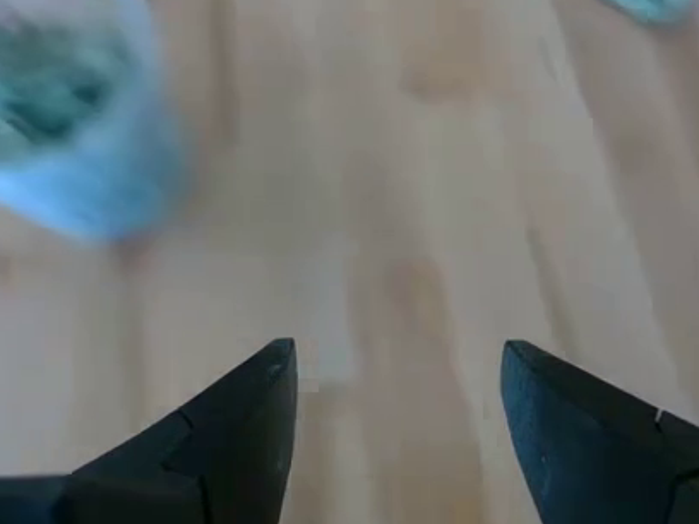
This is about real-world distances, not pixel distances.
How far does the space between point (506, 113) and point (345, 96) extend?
0.275 ft

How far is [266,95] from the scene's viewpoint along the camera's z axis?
0.298 metres

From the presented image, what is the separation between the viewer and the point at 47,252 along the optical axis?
274mm

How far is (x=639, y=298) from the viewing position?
24.5cm

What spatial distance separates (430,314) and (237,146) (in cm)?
13.2

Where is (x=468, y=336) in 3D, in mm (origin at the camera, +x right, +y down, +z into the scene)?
(53, 33, 245)

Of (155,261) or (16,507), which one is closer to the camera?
(16,507)

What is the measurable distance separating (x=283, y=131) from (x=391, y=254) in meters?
0.089

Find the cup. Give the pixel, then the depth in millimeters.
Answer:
[38, 108], 208 millimeters

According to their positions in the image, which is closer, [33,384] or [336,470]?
[336,470]

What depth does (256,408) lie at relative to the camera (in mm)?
76

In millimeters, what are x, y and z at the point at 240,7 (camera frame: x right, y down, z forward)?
(-63, -147, 322)

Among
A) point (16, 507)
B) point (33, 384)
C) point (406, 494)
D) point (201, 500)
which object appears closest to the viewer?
point (16, 507)

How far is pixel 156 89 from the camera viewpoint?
0.211 m

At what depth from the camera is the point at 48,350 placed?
0.256 meters

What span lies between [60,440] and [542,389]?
0.227m

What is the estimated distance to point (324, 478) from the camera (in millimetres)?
228

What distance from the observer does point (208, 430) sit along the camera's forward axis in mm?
68
